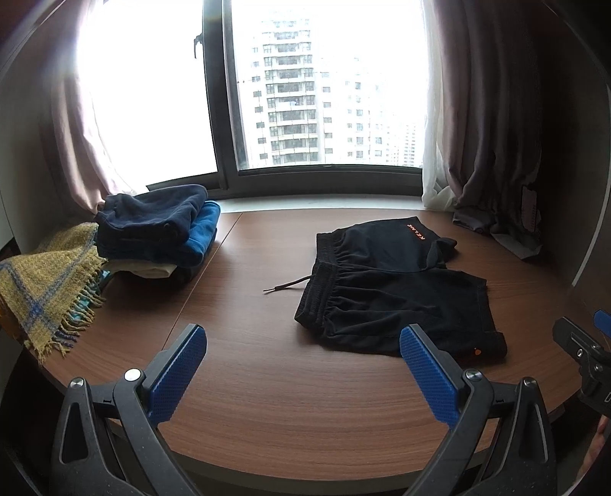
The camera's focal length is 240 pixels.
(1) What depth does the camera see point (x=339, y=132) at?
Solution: 0.699m
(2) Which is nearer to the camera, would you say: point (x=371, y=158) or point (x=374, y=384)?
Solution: point (x=374, y=384)
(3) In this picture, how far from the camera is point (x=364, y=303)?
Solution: 0.365m
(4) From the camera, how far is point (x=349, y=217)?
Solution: 0.632m
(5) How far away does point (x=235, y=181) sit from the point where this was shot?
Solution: 0.787m
